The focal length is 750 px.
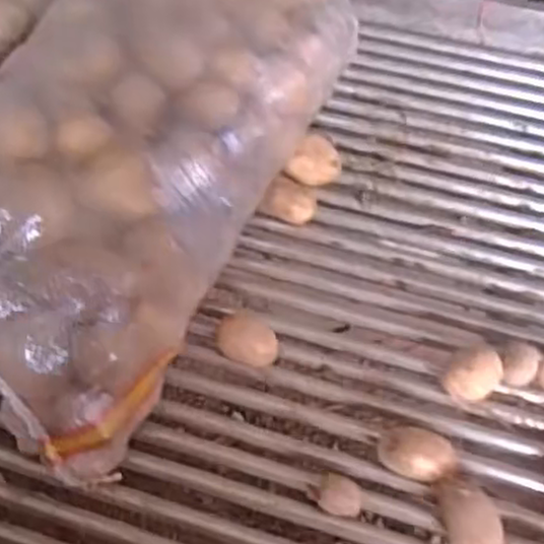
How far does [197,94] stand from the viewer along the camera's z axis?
715 millimetres

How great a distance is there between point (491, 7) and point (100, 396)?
804mm

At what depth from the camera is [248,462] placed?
0.692m

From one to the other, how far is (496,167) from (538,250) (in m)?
0.131

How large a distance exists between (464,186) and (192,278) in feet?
1.368

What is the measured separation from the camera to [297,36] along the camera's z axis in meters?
0.828

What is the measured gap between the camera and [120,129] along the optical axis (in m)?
0.665

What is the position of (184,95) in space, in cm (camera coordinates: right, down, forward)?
(-8.2, -16.1, 71.0)

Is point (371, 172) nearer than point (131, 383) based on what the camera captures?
No

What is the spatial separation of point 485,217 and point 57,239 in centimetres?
53.0

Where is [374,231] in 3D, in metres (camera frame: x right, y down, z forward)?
(0.119, -0.046, 0.902)

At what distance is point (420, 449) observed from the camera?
674 mm

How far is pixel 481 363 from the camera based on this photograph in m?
0.725

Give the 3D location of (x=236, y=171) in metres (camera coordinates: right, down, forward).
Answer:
(-0.034, -0.093, 0.717)

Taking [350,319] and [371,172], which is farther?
[371,172]

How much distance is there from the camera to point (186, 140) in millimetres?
691

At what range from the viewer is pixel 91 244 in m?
0.607

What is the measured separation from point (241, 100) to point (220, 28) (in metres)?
0.085

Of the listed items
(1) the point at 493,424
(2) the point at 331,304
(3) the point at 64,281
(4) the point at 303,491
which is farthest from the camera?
(2) the point at 331,304

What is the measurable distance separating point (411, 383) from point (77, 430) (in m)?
0.346

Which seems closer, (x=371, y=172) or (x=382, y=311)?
(x=382, y=311)

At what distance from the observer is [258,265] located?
840 millimetres

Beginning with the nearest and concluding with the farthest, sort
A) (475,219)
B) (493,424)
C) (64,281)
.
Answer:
(64,281) < (493,424) < (475,219)
